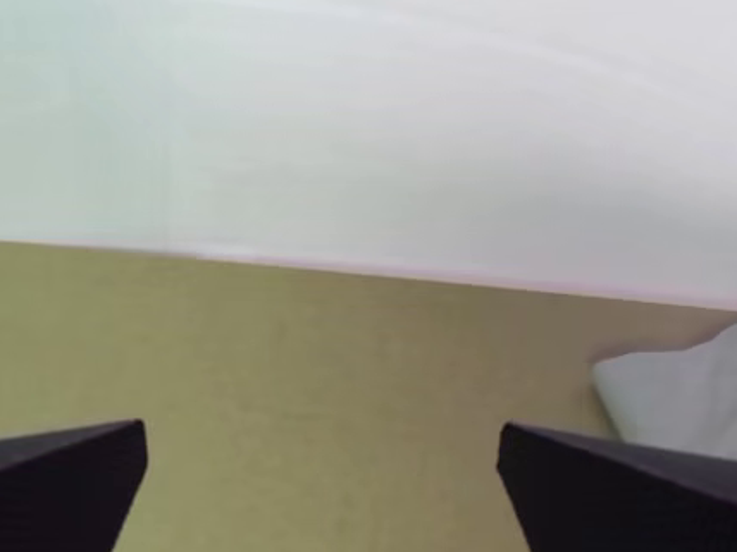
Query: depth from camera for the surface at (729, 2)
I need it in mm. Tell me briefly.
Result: The camera is separated from the surface at (729, 2) by 376mm.
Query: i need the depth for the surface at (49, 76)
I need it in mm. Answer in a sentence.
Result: From where the picture was taken, the surface at (49, 76) is about 359mm away.
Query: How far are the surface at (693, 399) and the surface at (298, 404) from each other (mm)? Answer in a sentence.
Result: The segment joining the surface at (693, 399) and the surface at (298, 404) has a length of 413mm.
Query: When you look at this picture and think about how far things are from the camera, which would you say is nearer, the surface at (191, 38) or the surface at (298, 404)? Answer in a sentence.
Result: Of the surface at (191, 38) and the surface at (298, 404), the lower depth value goes to the surface at (191, 38).
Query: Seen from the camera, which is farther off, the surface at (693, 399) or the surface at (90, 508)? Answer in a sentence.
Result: Comparing how far the surface at (693, 399) and the surface at (90, 508) are from the camera, the farther is the surface at (693, 399).
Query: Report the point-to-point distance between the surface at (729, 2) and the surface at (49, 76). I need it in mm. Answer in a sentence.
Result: Measured point to point, the surface at (729, 2) and the surface at (49, 76) are 521mm apart.
